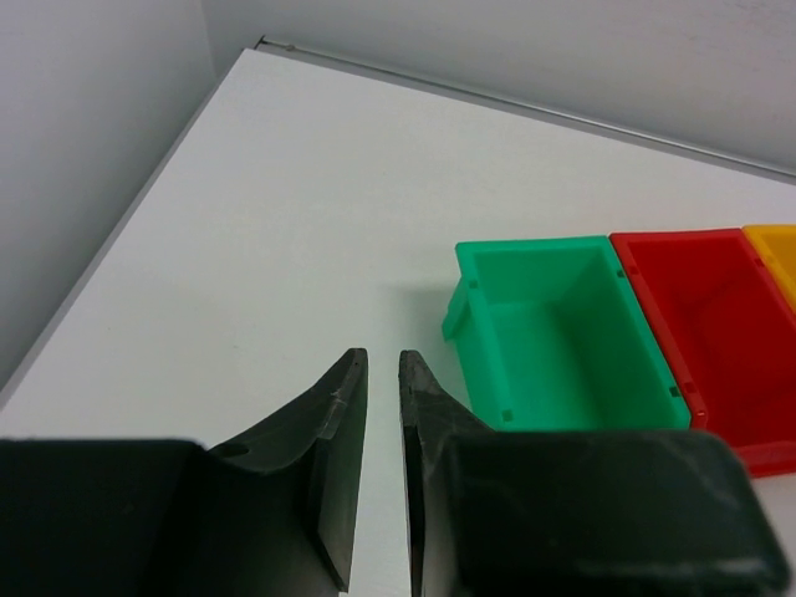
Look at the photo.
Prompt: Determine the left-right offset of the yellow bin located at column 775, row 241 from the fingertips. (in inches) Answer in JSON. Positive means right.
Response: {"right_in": 12.2}

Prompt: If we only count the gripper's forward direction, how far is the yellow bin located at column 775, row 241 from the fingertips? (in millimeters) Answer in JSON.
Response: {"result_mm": 205}

